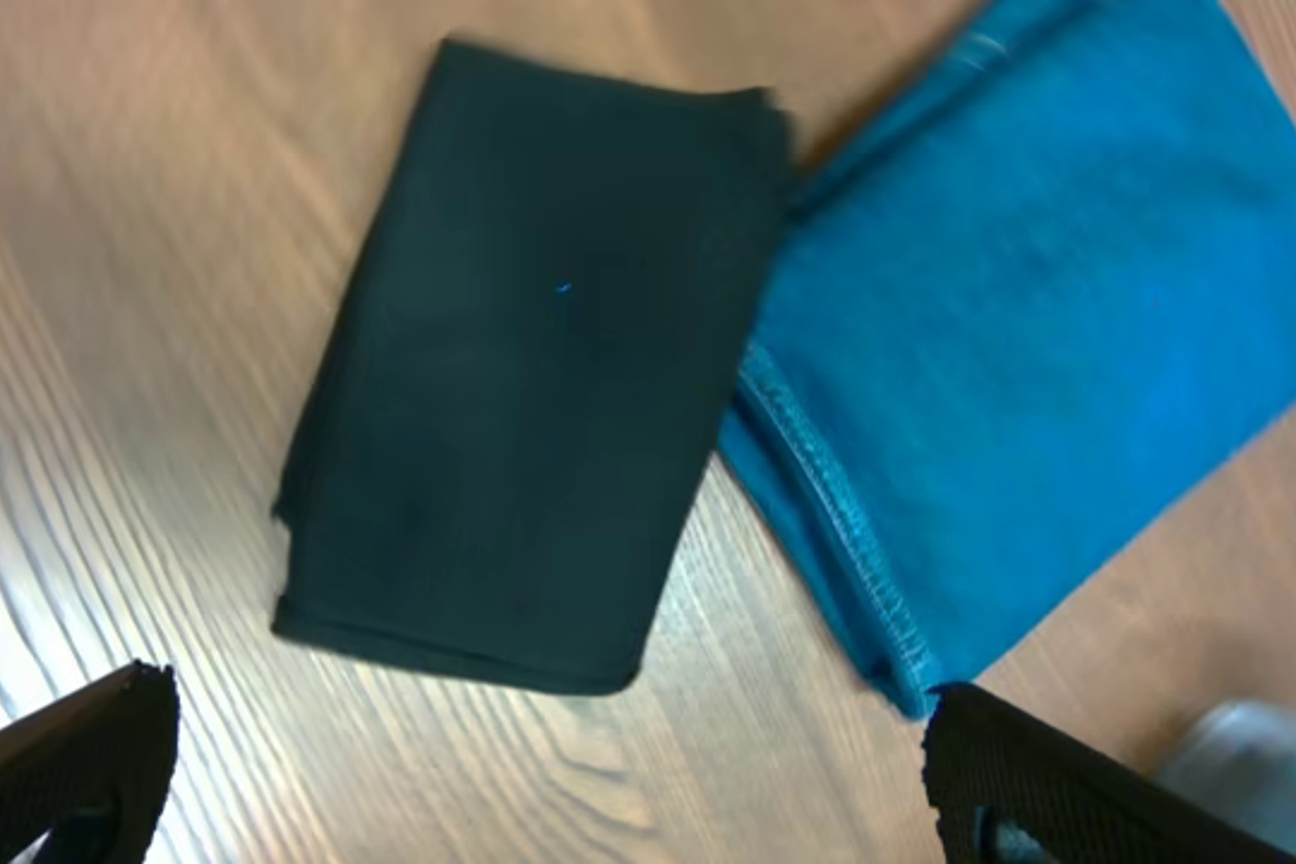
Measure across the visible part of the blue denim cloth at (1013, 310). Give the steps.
Physical size ~ 22.4 cm
Endpoints: (861, 134), (1175, 497)
Apparent size = sqrt((1175 - 861)**2 + (497 - 134)**2) = 480 px
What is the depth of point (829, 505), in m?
0.322
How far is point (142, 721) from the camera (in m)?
0.089
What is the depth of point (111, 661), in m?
0.297
